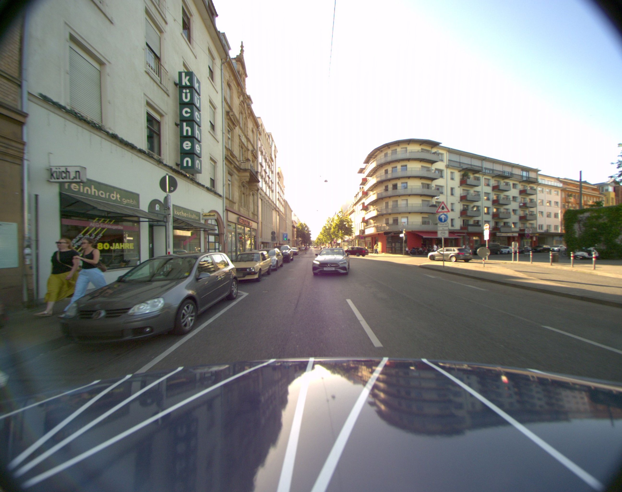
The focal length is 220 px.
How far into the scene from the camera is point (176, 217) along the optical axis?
1094cm

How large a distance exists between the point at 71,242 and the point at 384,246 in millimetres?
37220

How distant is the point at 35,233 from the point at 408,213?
124 feet

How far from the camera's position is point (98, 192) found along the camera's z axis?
22.8ft

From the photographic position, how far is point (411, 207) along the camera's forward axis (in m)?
34.0

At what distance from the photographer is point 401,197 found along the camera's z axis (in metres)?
35.5

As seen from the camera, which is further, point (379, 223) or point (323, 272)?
point (379, 223)

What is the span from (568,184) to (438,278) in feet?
276

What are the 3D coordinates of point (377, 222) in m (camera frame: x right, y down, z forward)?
(11.93, -4.70, 40.01)

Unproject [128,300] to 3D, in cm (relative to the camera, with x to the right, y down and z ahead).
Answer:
(-309, 88, 368)

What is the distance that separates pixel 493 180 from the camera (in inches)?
1722

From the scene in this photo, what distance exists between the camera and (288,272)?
553 inches

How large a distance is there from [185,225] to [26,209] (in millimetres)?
7400

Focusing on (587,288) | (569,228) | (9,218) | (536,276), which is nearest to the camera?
(9,218)

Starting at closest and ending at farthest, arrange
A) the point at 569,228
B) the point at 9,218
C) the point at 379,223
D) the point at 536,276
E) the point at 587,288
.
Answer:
the point at 9,218
the point at 587,288
the point at 536,276
the point at 569,228
the point at 379,223

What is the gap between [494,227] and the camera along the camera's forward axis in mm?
43541

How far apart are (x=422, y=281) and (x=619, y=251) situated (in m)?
25.3

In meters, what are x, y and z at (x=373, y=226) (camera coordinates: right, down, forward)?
(12.00, -4.39, 43.16)

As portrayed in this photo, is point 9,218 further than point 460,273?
No

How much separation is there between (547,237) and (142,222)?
8069 cm

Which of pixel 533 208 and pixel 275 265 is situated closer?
pixel 275 265

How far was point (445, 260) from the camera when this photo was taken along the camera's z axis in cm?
2248

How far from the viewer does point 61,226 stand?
5.95 m
